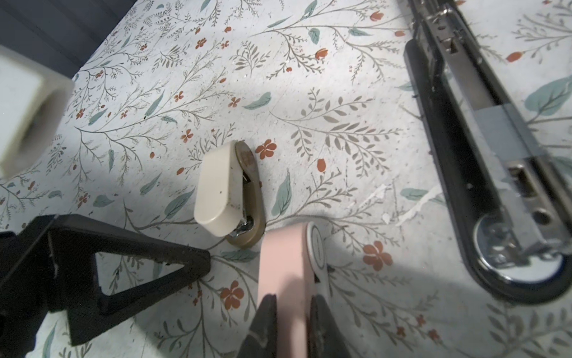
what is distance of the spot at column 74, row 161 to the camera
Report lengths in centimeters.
approximately 30.3 centimeters
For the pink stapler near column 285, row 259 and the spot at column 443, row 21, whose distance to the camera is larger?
the spot at column 443, row 21
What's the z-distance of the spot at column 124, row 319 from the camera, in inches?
approximately 5.8 inches
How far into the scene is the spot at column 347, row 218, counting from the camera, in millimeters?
approximately 140 millimeters
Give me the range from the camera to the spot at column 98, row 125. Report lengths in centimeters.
approximately 31.6 centimeters
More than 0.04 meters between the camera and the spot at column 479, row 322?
yes
